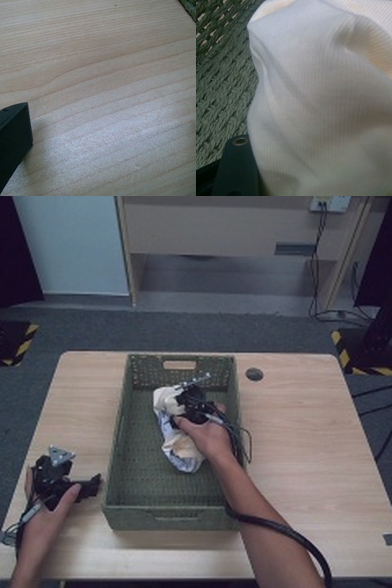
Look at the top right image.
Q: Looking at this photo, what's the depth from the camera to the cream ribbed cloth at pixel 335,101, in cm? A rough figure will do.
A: Depth: 6 centimeters.
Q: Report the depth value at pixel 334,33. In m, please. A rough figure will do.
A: The camera is 0.06 meters from pixel 334,33.
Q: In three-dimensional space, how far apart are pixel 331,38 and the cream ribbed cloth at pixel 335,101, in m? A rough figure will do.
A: Approximately 0.02 meters.
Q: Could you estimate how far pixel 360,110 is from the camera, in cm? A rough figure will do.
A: It's roughly 6 centimeters from the lens.
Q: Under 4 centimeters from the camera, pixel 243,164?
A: no
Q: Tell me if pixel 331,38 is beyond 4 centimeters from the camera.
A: yes
